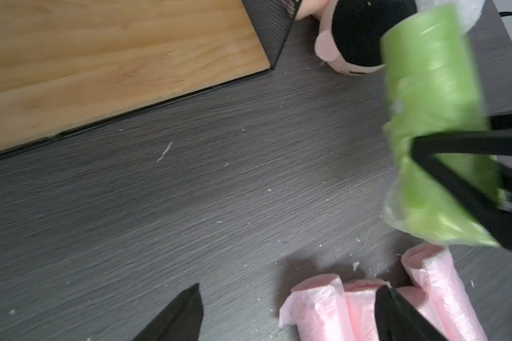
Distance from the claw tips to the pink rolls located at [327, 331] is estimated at 14 cm.
